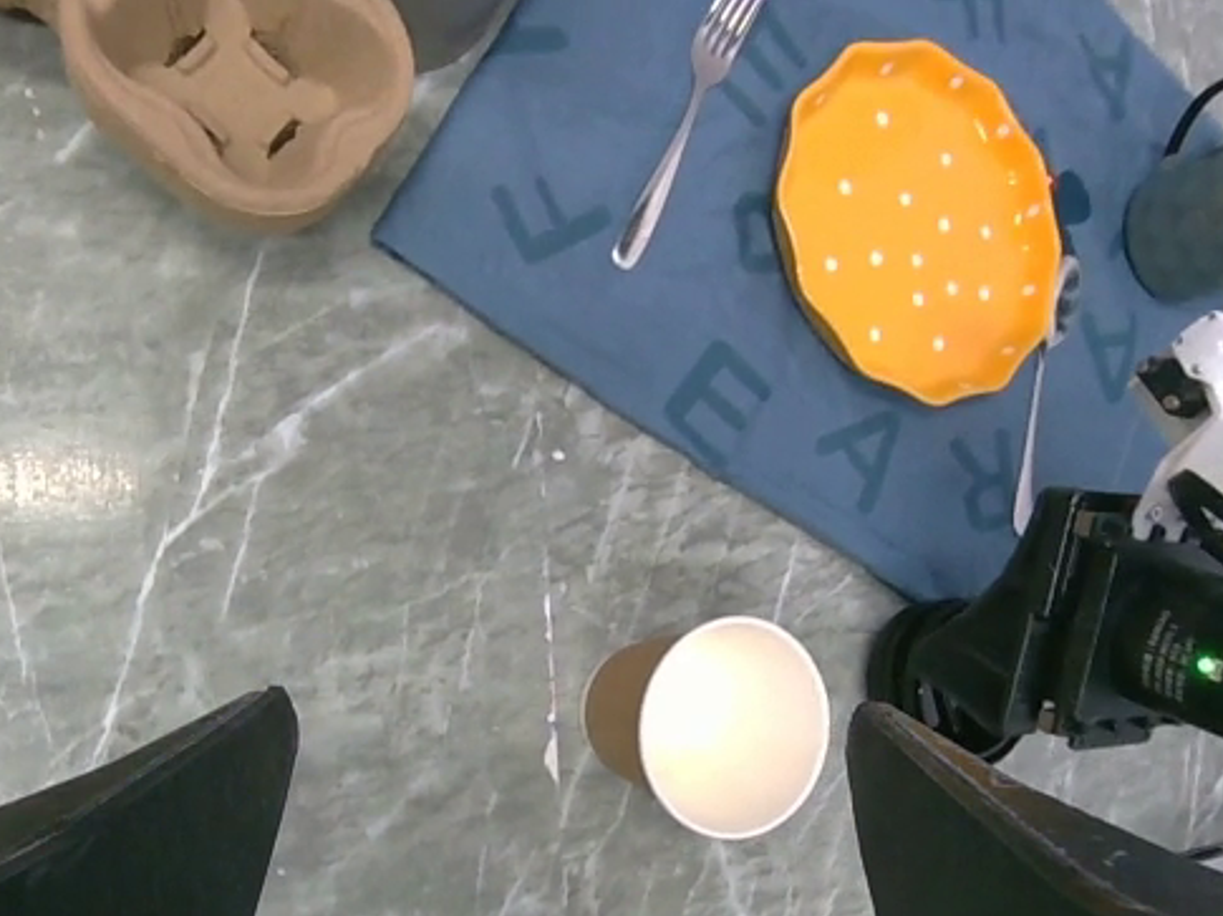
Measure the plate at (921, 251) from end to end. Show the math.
Physical size ≈ 19.5 cm
Edge pixels: (880, 44), (952, 403)
Size in the image = √((952 − 880)² + (403 − 44)²) = 366 px
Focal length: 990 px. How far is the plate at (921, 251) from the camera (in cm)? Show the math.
Depth = focal length × physical size ÷ size in the image = 990 × 19.5 ÷ 366 = 52.7 cm
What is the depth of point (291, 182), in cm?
35.6
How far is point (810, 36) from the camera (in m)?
0.522
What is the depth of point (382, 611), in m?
0.426
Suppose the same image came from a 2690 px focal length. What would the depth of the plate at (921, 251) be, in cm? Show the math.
Depth = focal length × physical size ÷ size in the image = 2690 × 19.5 ÷ 366 = 143.3 cm
